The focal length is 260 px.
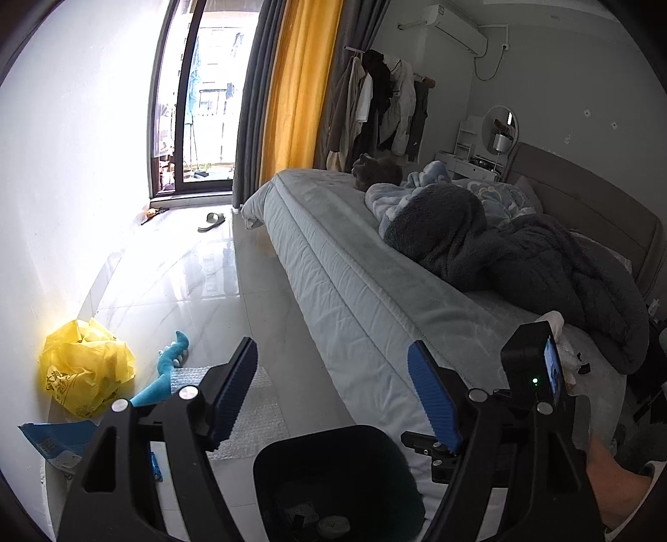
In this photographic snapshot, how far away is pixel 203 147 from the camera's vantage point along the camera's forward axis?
1.75 m

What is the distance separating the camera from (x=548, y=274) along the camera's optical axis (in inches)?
17.23

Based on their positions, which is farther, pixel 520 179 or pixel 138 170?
pixel 520 179

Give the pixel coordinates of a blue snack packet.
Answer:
[54, 442]

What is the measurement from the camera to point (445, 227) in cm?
43.9

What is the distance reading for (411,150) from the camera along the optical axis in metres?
1.94

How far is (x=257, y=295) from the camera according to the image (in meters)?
1.04

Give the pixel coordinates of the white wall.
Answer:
[62, 166]

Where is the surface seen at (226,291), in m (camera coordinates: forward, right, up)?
(1.027, -0.445, -0.065)

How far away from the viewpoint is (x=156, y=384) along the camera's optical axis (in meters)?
0.55

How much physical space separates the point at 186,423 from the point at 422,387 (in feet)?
0.31

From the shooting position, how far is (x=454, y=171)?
218.7 centimetres

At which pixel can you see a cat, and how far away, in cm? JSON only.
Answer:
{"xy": [370, 168], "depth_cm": 91.4}

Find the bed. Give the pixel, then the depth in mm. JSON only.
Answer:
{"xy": [354, 284], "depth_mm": 486}

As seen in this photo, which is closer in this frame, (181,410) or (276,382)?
(181,410)

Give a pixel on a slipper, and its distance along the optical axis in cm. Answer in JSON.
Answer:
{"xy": [210, 220], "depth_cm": 155.2}

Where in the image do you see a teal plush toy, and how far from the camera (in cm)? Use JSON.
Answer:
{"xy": [166, 367], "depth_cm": 61.7}

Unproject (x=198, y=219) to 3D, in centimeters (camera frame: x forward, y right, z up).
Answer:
(158.3, -92.5, 39.5)

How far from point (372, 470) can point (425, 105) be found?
7.646 feet

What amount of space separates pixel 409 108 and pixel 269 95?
3.623 feet

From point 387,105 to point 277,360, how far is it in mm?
1914

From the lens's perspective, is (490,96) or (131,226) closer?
(131,226)

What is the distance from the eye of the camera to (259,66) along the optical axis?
4.103 ft
